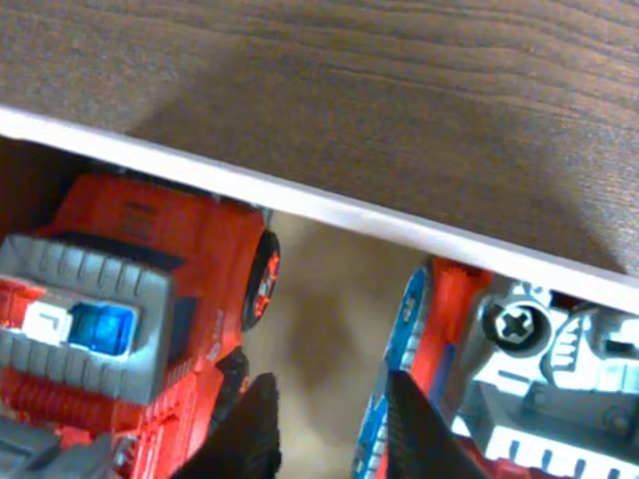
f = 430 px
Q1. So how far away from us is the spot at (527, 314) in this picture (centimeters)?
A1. Around 9.5 cm.

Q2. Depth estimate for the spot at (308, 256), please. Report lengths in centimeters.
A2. Around 15.4 cm.

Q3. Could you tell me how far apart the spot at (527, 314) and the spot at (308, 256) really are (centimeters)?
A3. Around 7.8 cm.

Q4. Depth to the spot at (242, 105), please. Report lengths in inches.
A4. Around 5.9 in.

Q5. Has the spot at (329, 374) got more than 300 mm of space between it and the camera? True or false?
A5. False.

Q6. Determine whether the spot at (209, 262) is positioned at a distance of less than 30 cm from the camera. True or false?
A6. True.

